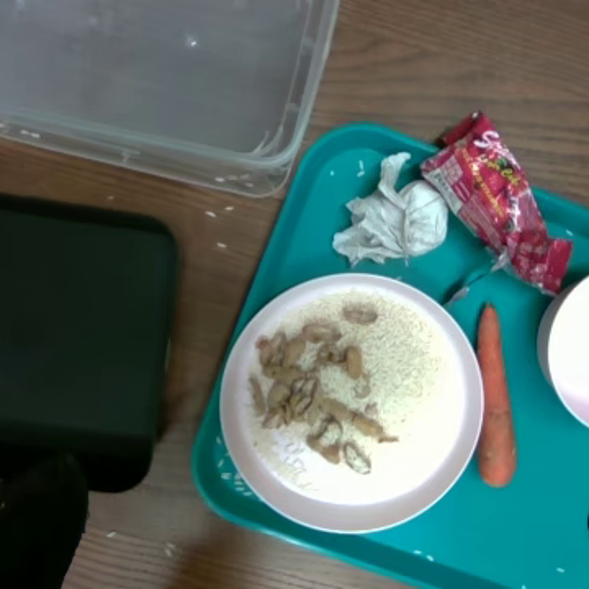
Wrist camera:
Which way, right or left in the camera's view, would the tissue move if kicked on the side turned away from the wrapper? Right
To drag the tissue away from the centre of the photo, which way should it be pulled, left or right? Right
